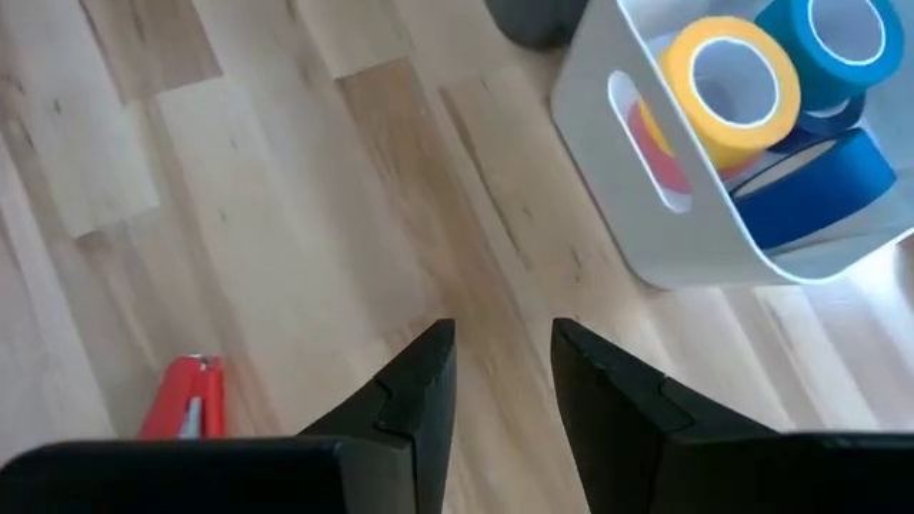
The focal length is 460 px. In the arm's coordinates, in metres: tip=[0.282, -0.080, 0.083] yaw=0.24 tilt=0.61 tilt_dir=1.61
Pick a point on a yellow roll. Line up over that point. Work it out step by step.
Yellow roll: at (724, 63)
Going straight down, the gripper lands at: (459, 351)
Offset right in the image ~ 0.108 m
Offset up in the image ~ 0.120 m
Image right, in the arm's axes = (cos(yaw), sin(yaw)) = (cos(0.24), sin(0.24)) = (0.971, 0.238)
Image up, in the arm's axes = (-sin(yaw), cos(yaw)) = (-0.238, 0.971)
Move = offset right * image right + offset up * image up = 0.108 * (0.971, 0.238) + 0.120 * (-0.238, 0.971) = (0.076, 0.142) m
New position = tip + move = (0.282, -0.080) + (0.076, 0.142) = (0.358, 0.062) m
Length of the move = sqrt(0.076**2 + 0.142**2) = 0.161 m
Lined up already (within 0.02 m)? 0.161 >= 0.02, so no
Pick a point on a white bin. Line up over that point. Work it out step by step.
White bin: at (683, 240)
Going straight down, the gripper lands at: (459, 351)
Offset right in the image ~ 0.081 m
Offset up in the image ~ 0.041 m
Image right, in the arm's axes = (cos(yaw), sin(yaw)) = (cos(0.24), sin(0.24)) = (0.971, 0.238)
Image up, in the arm's axes = (-sin(yaw), cos(yaw)) = (-0.238, 0.971)
Move = offset right * image right + offset up * image up = 0.081 * (0.971, 0.238) + 0.041 * (-0.238, 0.971) = (0.069, 0.059) m
New position = tip + move = (0.282, -0.080) + (0.069, 0.059) = (0.351, -0.021) m
Length of the move = sqrt(0.069**2 + 0.059**2) = 0.091 m
Lined up already (within 0.02 m)? 0.091 >= 0.02, so no
